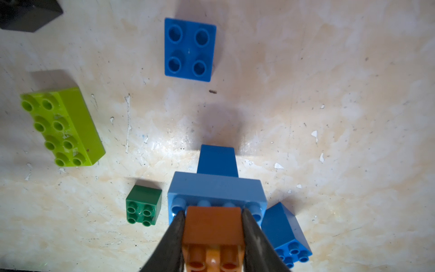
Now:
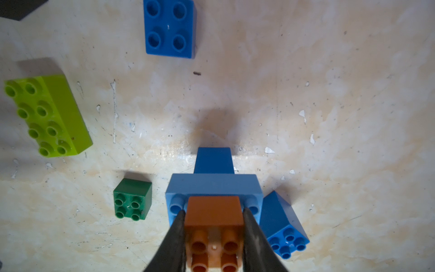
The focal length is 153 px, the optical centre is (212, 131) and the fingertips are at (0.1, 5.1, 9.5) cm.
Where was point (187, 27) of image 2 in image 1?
[209, 52]
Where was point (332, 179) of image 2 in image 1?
[337, 195]
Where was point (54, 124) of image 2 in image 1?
[70, 137]
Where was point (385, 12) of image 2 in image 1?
[409, 41]
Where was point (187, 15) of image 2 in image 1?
[210, 42]
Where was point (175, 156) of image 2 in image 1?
[186, 168]
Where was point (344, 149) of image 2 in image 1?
[352, 168]
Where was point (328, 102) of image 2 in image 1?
[342, 124]
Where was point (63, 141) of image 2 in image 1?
[78, 153]
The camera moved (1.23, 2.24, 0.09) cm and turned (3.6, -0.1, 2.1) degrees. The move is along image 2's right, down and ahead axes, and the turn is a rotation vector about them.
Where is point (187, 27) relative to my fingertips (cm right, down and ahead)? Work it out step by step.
Match in image 1: (209, 52)
Lens distortion: small
With the camera's turn undone = (209, 52) rotated by (-3.6, 0.1, -2.1) degrees = (207, 64)
Disparity in y = 64 − 27 = 37 px
Pixels from centre = 64 − 131 = -67 px
Depth = (focal length × move down − pixels from centre × move ahead) / disparity = (153 × 2.24 − (-67) × 0.09) / 37 = (342.72 − (-6.03)) / 37 = 348.75 / 37 = 9.4 cm
Right of the camera ≈ -1.6 cm
Down from the camera ≈ -6.0 cm
From the fingertips = (right, down, depth) − fingertips = (-1.6, -6.0, 9.4) − (0.1, 5.1, 9.5) = (-1.7, -11.1, -0.1) cm
Is that point where the fingertips would close? no
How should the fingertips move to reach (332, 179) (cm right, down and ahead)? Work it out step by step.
Match in image 1: (337, 195)
Lens distortion: small, but non-square pixels can throw off triangulation
Depth by eye ≈ 16.1 cm
Right of the camera ≈ 12.7 cm
Down from the camera ≈ 4.8 cm
From the fingertips = (right, down, depth) − fingertips = (12.7, 4.8, 16.1) − (0.1, 5.1, 9.5) = (12.6, -0.3, 6.6) cm
Is that point where the fingertips would close? no
